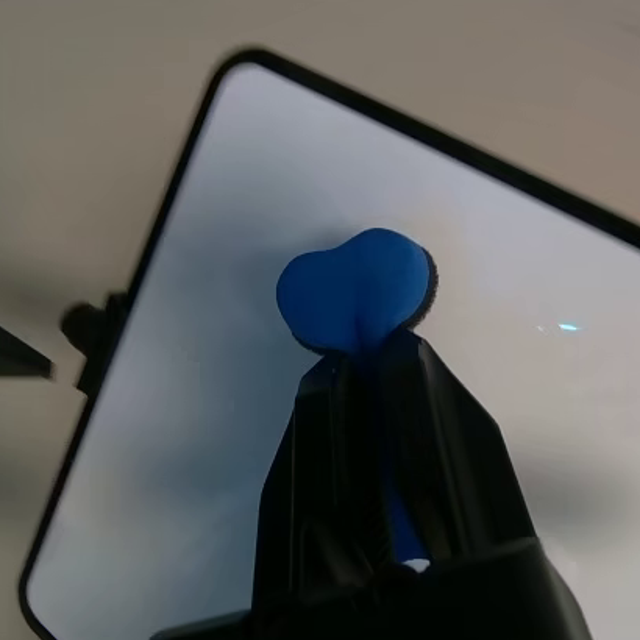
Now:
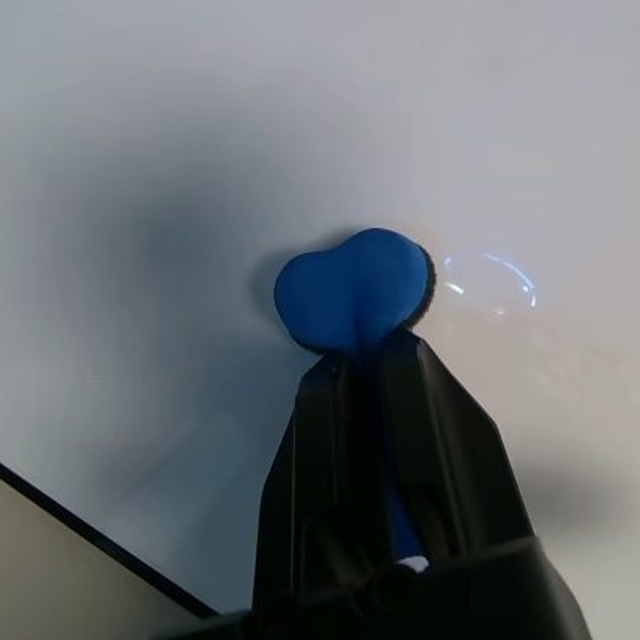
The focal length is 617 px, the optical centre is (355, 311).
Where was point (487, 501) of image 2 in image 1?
on the gripper
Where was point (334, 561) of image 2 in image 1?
on the gripper
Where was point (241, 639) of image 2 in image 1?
on the gripper
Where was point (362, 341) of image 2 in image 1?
on the gripper
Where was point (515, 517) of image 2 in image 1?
on the gripper
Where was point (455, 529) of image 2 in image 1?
on the gripper
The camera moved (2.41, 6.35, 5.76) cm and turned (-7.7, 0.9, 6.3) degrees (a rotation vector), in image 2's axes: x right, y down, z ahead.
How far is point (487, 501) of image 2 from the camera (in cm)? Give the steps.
Same point in image 1: it moves with the camera, so can't triangulate
Depth by eye ≈ 8.0 cm
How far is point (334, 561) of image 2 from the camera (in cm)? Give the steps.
Same point in image 1: it moves with the camera, so can't triangulate
Depth by eye ≈ 8.0 cm
